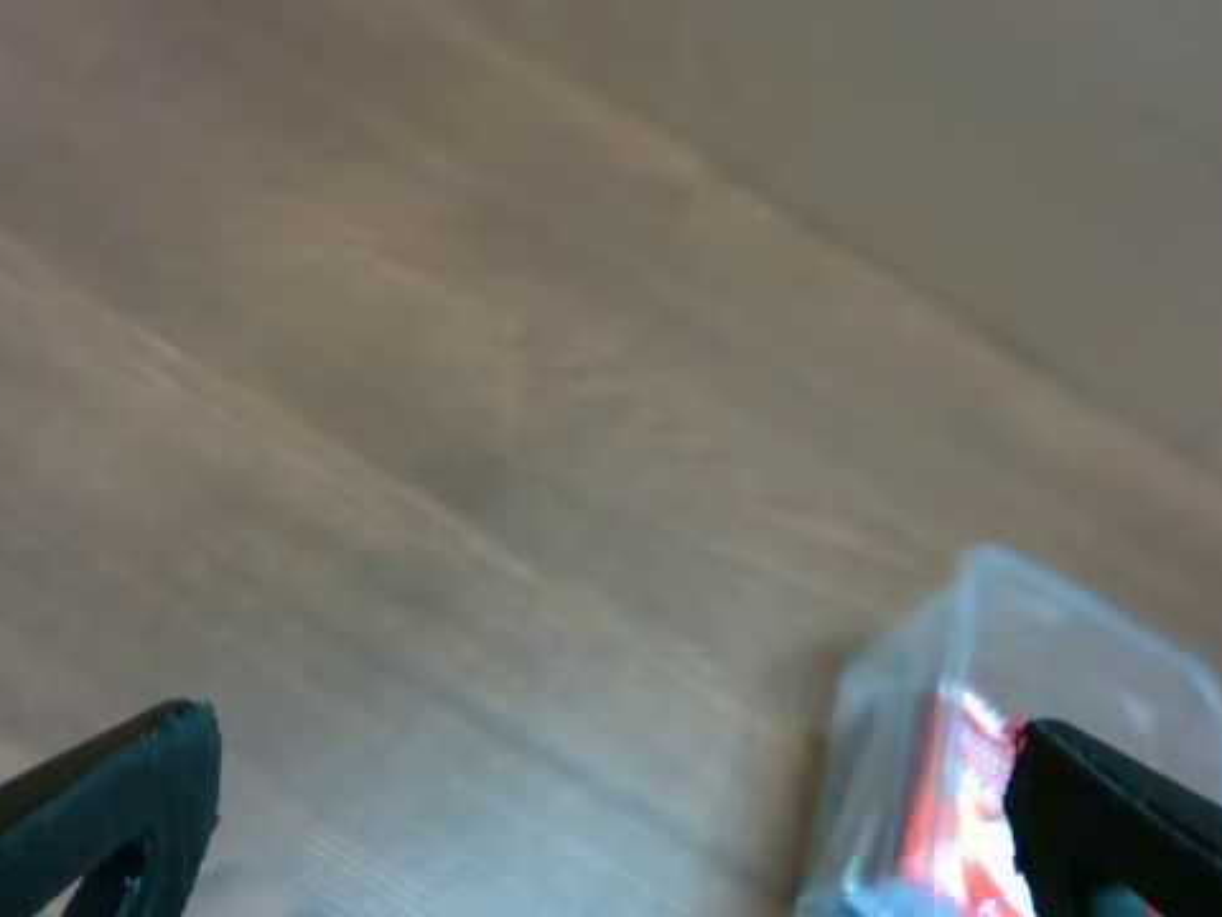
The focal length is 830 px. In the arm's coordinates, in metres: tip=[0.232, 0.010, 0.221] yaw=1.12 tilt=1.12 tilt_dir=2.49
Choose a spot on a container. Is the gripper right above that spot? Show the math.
Container: pixel (1019, 650)
Going straight down, the gripper lands: below the picture
Offset right in the picture ≈ 0.265 m
Offset up in the picture ≈ 0.120 m
Picture right, in the arm's axes = (cos(yaw), sin(yaw)) = (cos(1.12), sin(1.12)) = (0.436, 0.900)
Picture up, in the arm's axes = (-sin(yaw), cos(yaw)) = (-0.900, 0.436)
Move = offset right × picture right + offset up × picture up = 0.265 × (0.436, 0.900) + 0.120 × (-0.900, 0.436) = (0.008, 0.291) m
Target = tip + move = (0.232, 0.010) + (0.008, 0.291) = (0.240, 0.301) m
Length of the move = √(0.008² + 0.291²) = 0.291 m
Lined up (within 0.02 m)? 0.291 ≥ 0.02, so no
